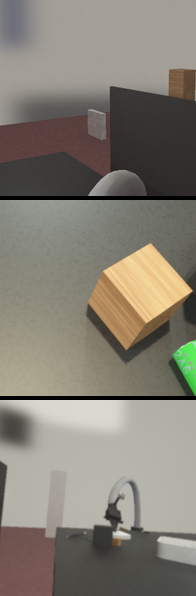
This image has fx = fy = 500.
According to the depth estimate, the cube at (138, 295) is 20.1 centimetres from the camera.
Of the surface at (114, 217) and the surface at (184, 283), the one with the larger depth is the surface at (114, 217).
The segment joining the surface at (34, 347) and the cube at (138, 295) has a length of 4.9 centimetres.
